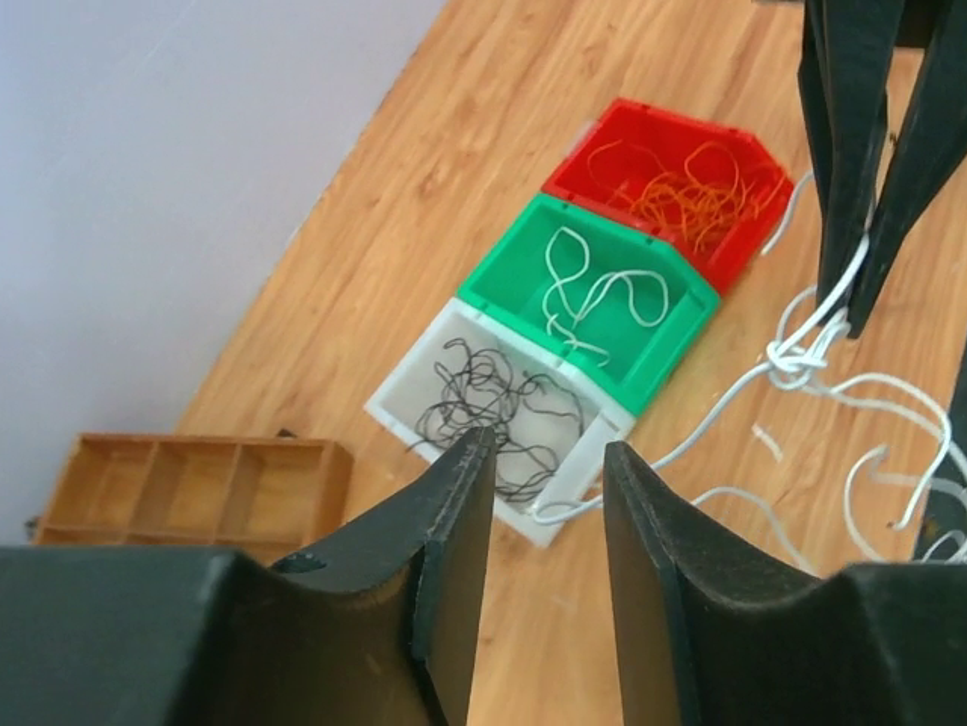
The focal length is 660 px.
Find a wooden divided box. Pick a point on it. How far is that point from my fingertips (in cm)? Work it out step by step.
Where the fingertips would meet: at (547, 451), depth ~ 14.9 cm
Wooden divided box: at (154, 490), depth ~ 59.1 cm
Forward = object depth - fingertip depth = 59.1 - 14.9 = 44.2 cm
Right of the fingertips ~ -36.1 cm
Down from the fingertips ~ 9.2 cm
Distance = sqrt(forward**2 + right**2 + down**2) = sqrt(44.2**2 + (-36.1)**2 + 9.2**2) = 57.8 cm
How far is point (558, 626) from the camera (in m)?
0.482
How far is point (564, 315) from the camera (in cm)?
59.5
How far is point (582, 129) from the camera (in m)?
0.705
